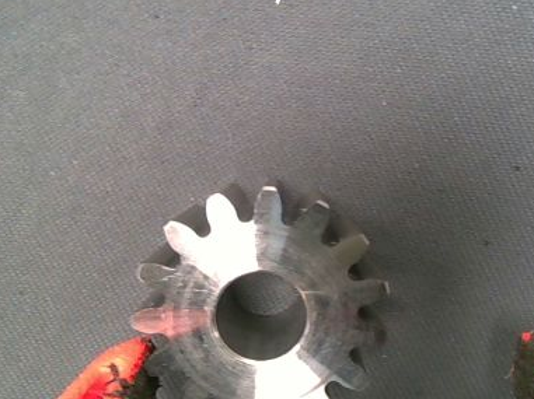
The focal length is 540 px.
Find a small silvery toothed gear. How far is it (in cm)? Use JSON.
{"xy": [268, 360], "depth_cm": 9.4}
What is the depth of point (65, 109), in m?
0.107
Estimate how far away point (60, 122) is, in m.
0.108
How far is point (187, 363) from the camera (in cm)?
9.4
